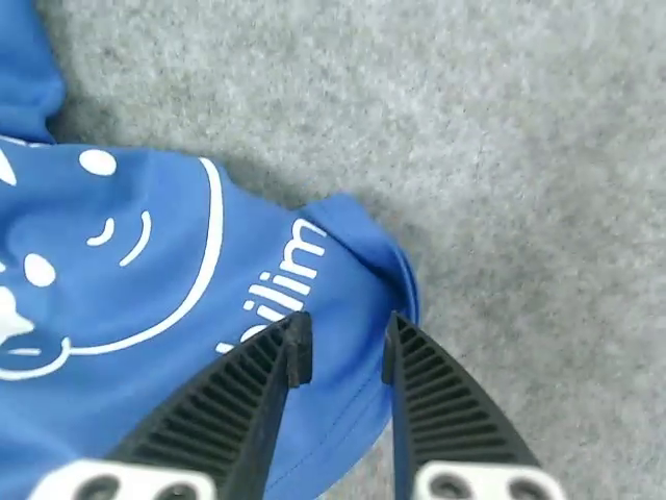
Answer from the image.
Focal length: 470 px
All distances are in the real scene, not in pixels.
spatial distance pixel 74,100 to pixel 314,21 - 9.7 cm.
estimated depth of pixel 74,100 - 17.8 cm.
pixel 490,80 distance to camera - 19.7 cm.
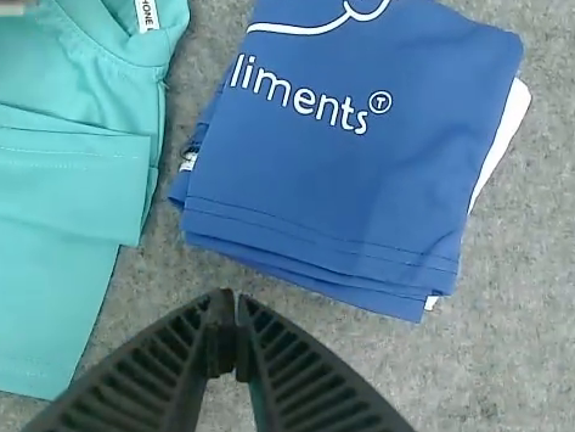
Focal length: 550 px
spatial distance pixel 142,123 to pixel 372,319 - 17.4 cm.
estimated depth of pixel 398,196 - 28.6 cm.
pixel 163,261 distance to camera - 29.0 cm.
